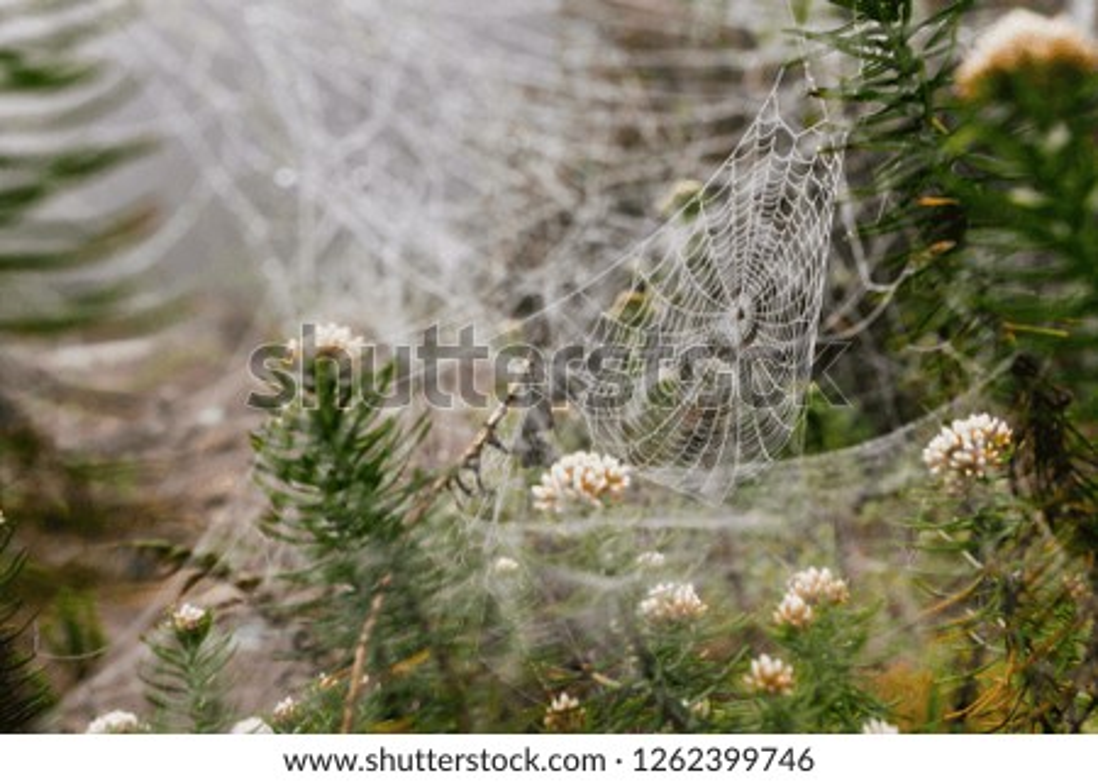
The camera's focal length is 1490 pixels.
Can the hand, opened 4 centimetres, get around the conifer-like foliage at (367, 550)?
no

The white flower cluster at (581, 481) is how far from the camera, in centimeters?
53.0 centimetres

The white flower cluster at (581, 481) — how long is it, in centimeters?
3.5 centimetres

